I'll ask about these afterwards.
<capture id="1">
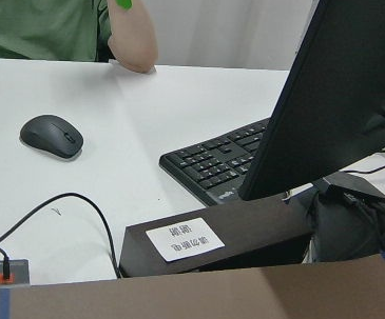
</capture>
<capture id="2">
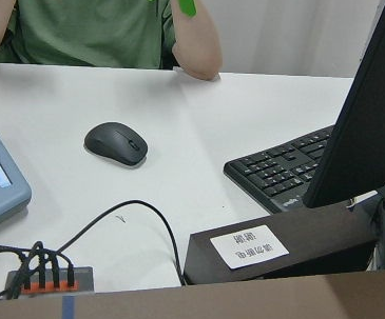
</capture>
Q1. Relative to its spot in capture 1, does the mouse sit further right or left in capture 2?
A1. Right.

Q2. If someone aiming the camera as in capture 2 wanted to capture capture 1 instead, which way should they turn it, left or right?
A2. Right.

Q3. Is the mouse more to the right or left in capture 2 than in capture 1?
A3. Right.

